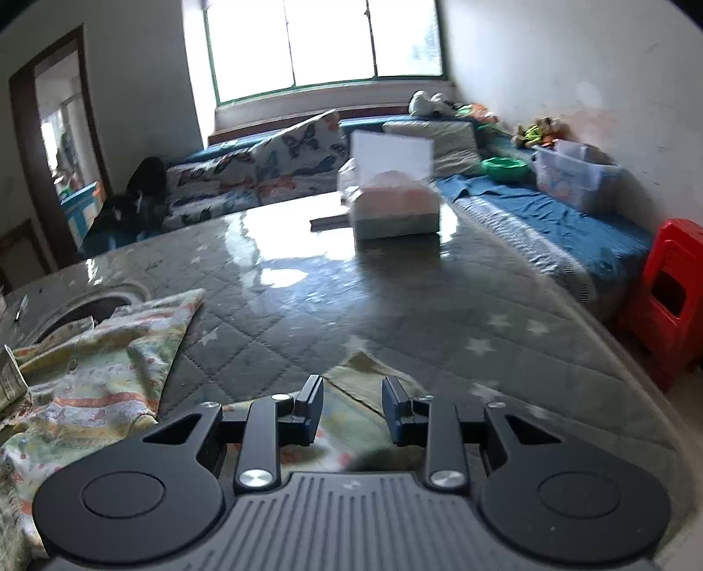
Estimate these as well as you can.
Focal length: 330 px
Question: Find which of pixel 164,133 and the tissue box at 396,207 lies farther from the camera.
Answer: pixel 164,133

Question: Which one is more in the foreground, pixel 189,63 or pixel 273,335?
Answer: pixel 273,335

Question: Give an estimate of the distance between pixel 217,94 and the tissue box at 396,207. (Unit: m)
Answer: 2.75 m

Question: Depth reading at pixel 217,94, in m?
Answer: 2.21 m

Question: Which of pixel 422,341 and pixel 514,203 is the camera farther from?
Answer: pixel 514,203

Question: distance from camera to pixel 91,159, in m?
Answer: 3.01 m

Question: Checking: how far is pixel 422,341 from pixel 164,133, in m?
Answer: 2.28 m

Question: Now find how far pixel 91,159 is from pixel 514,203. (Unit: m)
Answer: 4.81 m

